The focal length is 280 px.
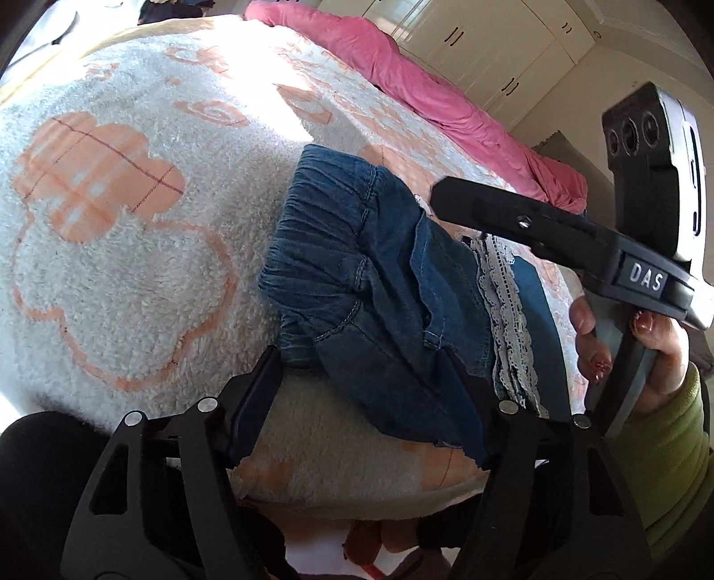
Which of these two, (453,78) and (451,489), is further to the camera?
(453,78)

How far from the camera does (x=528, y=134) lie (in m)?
2.19

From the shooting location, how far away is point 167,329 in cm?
9.2

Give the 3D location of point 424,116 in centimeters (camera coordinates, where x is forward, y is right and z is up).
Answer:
(72.4, 21.3, 52.4)

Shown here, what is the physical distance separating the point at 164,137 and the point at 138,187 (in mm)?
53

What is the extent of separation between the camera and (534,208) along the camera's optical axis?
8.3 centimetres

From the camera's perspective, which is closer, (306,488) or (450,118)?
(306,488)

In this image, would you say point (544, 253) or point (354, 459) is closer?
point (544, 253)

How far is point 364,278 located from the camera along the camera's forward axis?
0.332 ft

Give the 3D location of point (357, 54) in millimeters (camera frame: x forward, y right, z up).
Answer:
(573, 3, 648)

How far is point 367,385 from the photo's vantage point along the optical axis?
10.4cm

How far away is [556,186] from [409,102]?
843mm

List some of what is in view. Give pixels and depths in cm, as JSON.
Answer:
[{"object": "pink quilt", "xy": [424, 76], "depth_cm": 68.0}, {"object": "fleecy bed blanket", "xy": [134, 245], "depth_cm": 9.5}]

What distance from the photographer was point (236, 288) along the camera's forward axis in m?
0.12

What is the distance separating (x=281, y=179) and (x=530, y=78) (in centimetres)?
324.1

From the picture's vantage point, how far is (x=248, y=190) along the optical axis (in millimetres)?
150

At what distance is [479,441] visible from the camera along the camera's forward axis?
0.209 feet

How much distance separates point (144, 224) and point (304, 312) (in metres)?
0.09
